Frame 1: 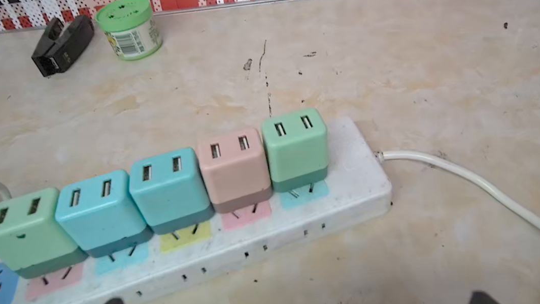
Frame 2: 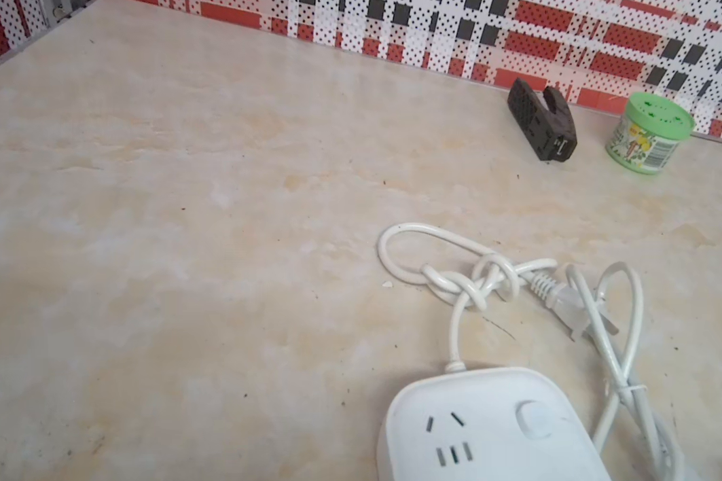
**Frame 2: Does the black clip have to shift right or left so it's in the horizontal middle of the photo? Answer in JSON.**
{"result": "left"}

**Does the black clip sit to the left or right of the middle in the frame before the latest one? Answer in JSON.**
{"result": "left"}

